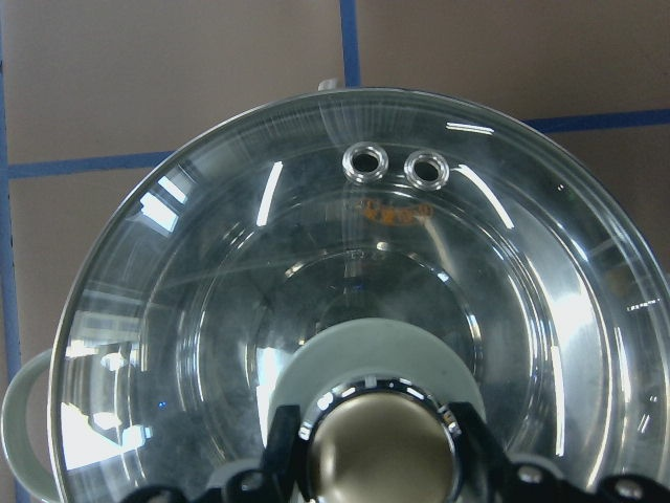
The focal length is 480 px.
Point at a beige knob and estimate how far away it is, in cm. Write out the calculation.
Position in the image: (380, 450)
Endpoints: (311, 447), (451, 447)
Apparent size = 451 - 311 = 140 px
Real size ≈ 3.7 cm
Distance from the camera = focal length * real size / apparent size = 480 * 3.7 / 140 = 12.7 cm
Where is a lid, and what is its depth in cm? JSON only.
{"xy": [327, 209], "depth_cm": 21.0}
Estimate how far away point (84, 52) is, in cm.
32.8
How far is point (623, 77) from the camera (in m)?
0.318
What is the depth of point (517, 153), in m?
0.187
